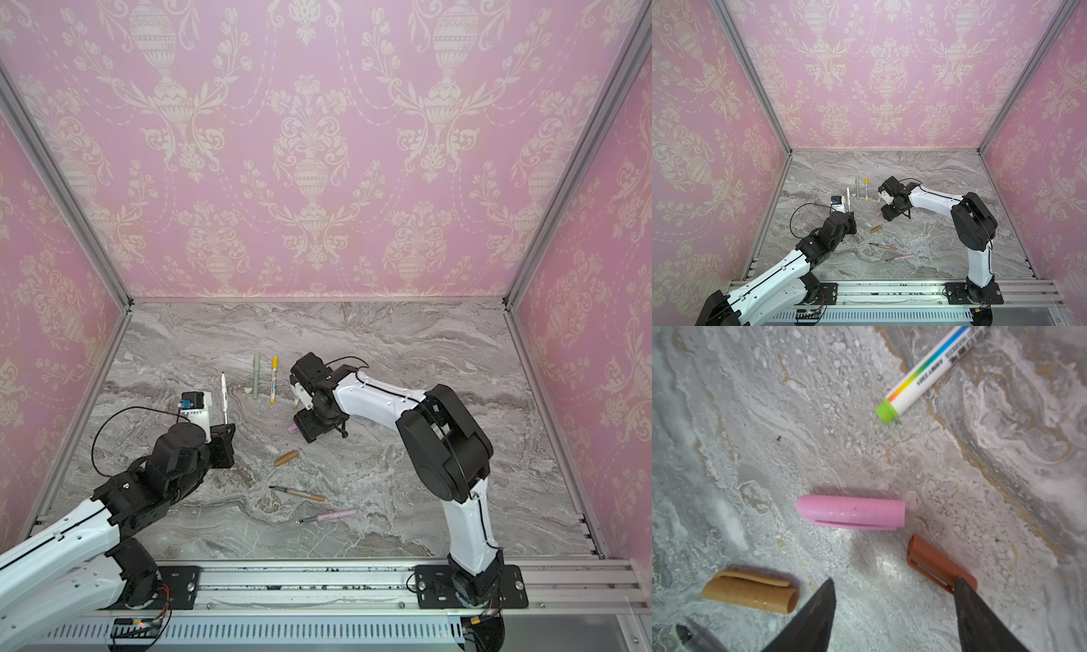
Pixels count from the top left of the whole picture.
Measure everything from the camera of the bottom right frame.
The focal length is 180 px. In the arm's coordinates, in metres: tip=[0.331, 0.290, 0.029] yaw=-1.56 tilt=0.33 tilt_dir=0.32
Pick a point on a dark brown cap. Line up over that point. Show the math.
Dark brown cap: pixel (935, 565)
Where the gripper would land: (893, 570)
Gap right in the picture ≈ 0.023 m
Gap up in the picture ≈ 0.010 m
Picture right, in the arm's axes = (cos(yaw), sin(yaw)) = (cos(-1.56), sin(-1.56)) = (0.011, -1.000)
Picture up, in the arm's axes = (-sin(yaw), cos(yaw)) = (1.000, 0.011)
Move = gap right × picture right + gap up × picture up = 0.023 × (0.011, -1.000) + 0.010 × (1.000, 0.011) = (0.010, -0.023) m
Goal = tip + move = (0.331, 0.290) + (0.010, -0.023) = (0.341, 0.267) m
Distance to move = √(0.010² + (-0.023)²) = 0.025 m
Lined up before moving (within 0.02 m)? 0.025 ≥ 0.02, so no
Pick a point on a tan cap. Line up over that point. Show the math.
Tan cap: pixel (752, 594)
Where the gripper would land: (893, 570)
Gap right in the picture ≈ -0.087 m
Gap up in the picture ≈ -0.015 m
Picture right, in the arm's axes = (cos(yaw), sin(yaw)) = (cos(-1.56), sin(-1.56)) = (0.011, -1.000)
Picture up, in the arm's axes = (-sin(yaw), cos(yaw)) = (1.000, 0.011)
Move = gap right × picture right + gap up × picture up = -0.087 × (0.011, -1.000) + (-0.015) × (1.000, 0.011) = (-0.016, 0.087) m
Goal = tip + move = (0.331, 0.290) + (-0.016, 0.087) = (0.315, 0.377) m
Distance to move = √((-0.016)² + 0.087²) = 0.088 m
Lined up before moving (within 0.02 m)? 0.088 ≥ 0.02, so no
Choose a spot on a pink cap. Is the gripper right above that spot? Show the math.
Pink cap: pixel (854, 512)
Where the gripper would land: (893, 570)
Gap right in the picture ≈ -0.020 m
Gap up in the picture ≈ 0.036 m
Picture right, in the arm's axes = (cos(yaw), sin(yaw)) = (cos(-1.56), sin(-1.56)) = (0.011, -1.000)
Picture up, in the arm's axes = (-sin(yaw), cos(yaw)) = (1.000, 0.011)
Move = gap right × picture right + gap up × picture up = -0.020 × (0.011, -1.000) + 0.036 × (1.000, 0.011) = (0.036, 0.020) m
Goal = tip + move = (0.331, 0.290) + (0.036, 0.020) = (0.367, 0.310) m
Distance to move = √(0.036² + 0.020²) = 0.041 m
Lined up (within 0.02 m)? 0.041 ≥ 0.02, so no
